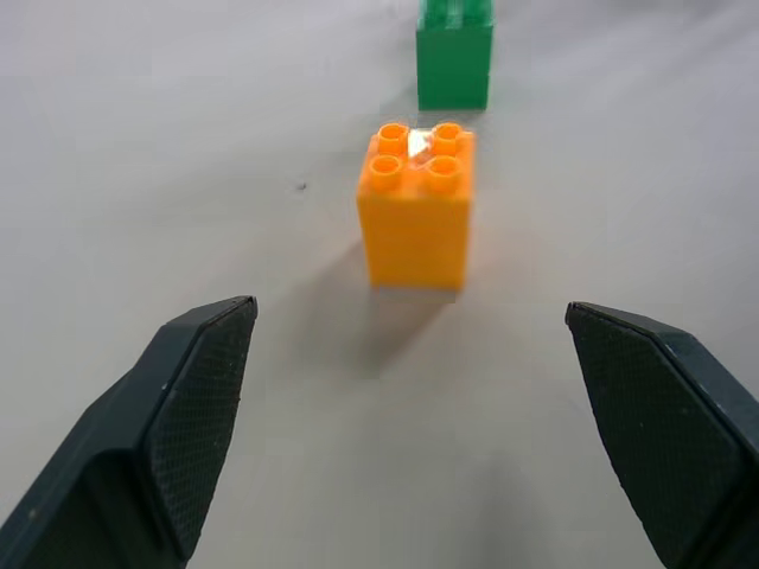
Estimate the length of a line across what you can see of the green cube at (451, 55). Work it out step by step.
Physical size ≈ 3.4 cm
Opposite edges: (416, 55), (490, 55)
Size in pixels = 490 - 416 = 74 px
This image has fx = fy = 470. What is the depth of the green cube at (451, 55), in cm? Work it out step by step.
Depth = focal length · physical size / size in pixels = 470 · 3.4 / 74 = 21.6 cm
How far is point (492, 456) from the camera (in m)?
0.11
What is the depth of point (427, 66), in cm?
22.0
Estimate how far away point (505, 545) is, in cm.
9.4
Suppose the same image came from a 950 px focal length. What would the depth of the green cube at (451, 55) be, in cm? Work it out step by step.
Depth = focal length · physical size / size in pixels = 950 · 3.4 / 74 = 43.6 cm
